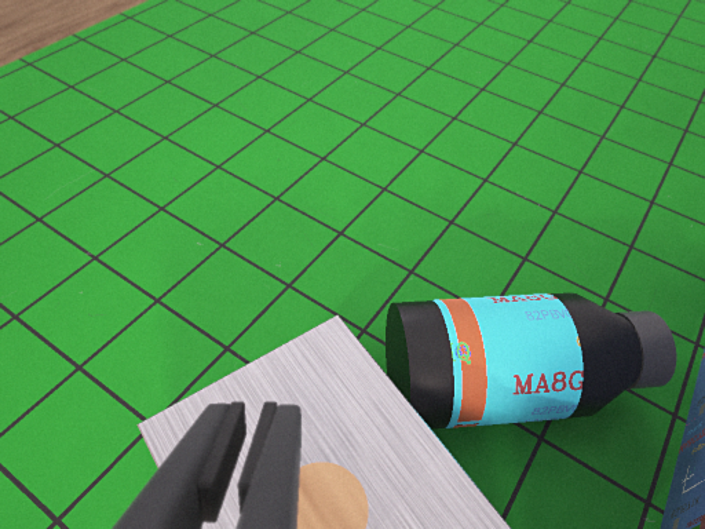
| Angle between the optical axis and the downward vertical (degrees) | 40 degrees |
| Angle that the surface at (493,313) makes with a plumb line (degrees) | 75 degrees |
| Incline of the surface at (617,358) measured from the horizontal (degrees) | 45 degrees |
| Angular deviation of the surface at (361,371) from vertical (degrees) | 90 degrees |
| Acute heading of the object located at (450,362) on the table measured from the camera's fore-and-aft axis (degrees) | 80 degrees |
